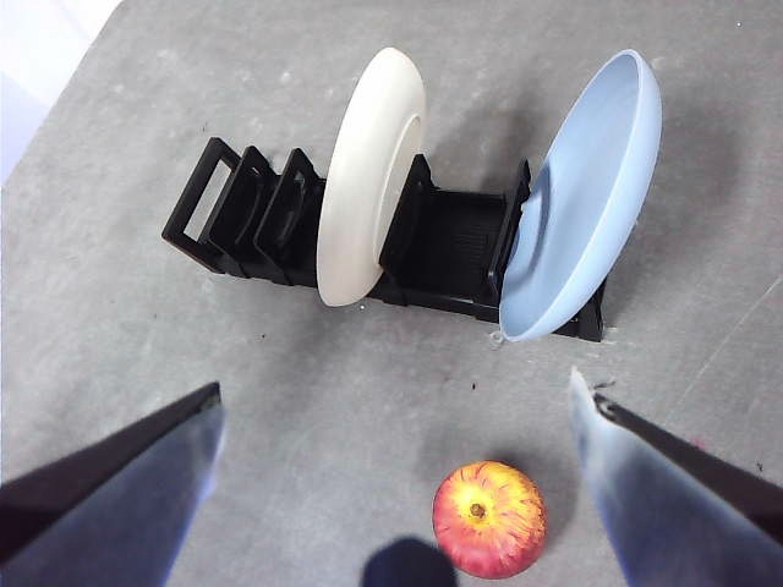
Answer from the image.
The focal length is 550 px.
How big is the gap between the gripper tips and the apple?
0.248 m
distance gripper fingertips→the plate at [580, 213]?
0.309 m
